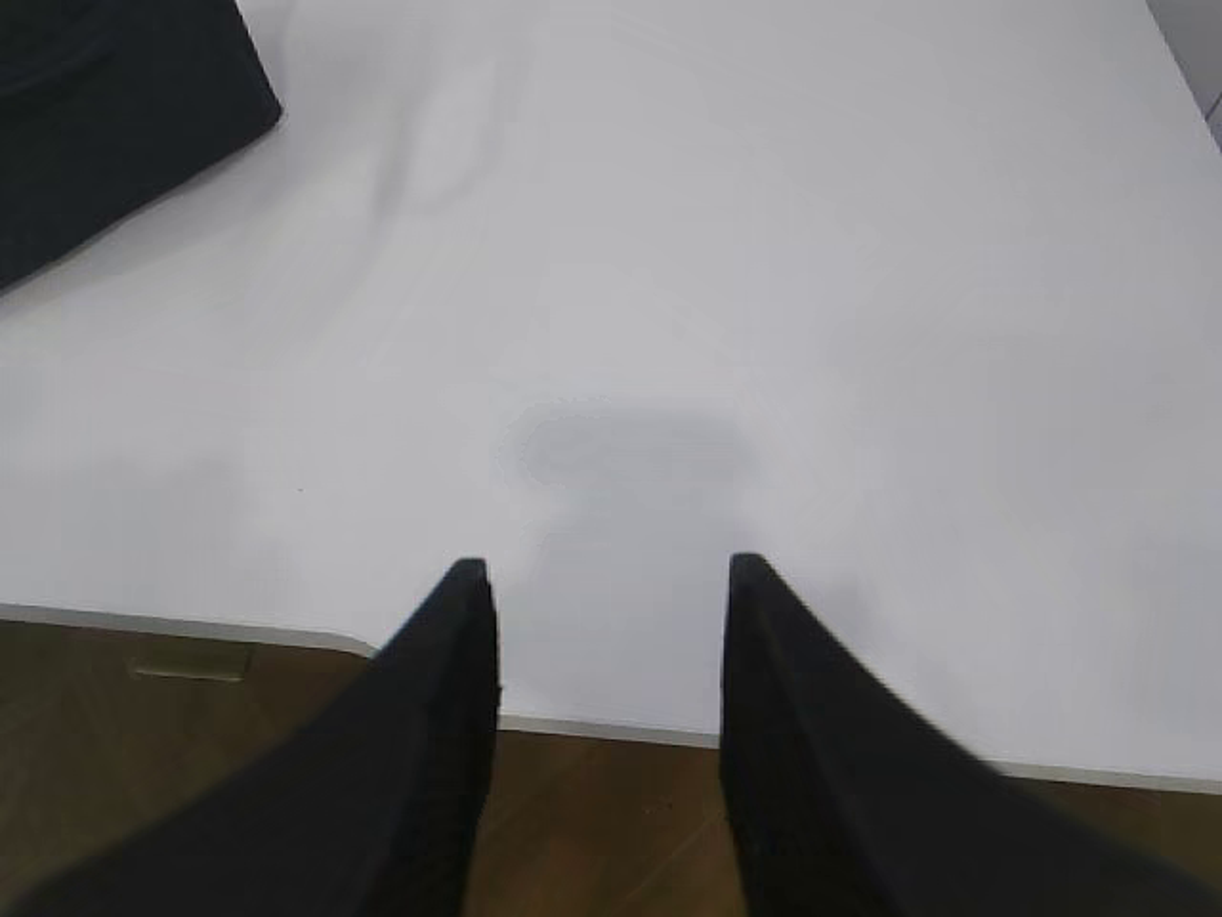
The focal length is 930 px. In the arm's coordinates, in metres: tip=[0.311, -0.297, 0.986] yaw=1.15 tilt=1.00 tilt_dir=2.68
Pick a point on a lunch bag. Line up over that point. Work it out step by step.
Lunch bag: at (115, 106)
Where the gripper would land: (554, 874)
Gap right in the image ~ -0.203 m
Gap up in the image ~ 0.308 m
Image right, in the arm's axes = (cos(yaw), sin(yaw)) = (cos(1.15), sin(1.15)) = (0.408, 0.913)
Image up, in the arm's axes = (-sin(yaw), cos(yaw)) = (-0.913, 0.408)
Move = gap right * image right + gap up * image up = -0.203 * (0.408, 0.913) + 0.308 * (-0.913, 0.408) = (-0.364, -0.060) m
Target = tip + move = (0.311, -0.297) + (-0.364, -0.060) = (-0.053, -0.357) m
Distance to move = sqrt((-0.364)**2 + (-0.060)**2) = 0.369 m
Lined up before moving (within 0.02 m)? 0.369 >= 0.02, so no
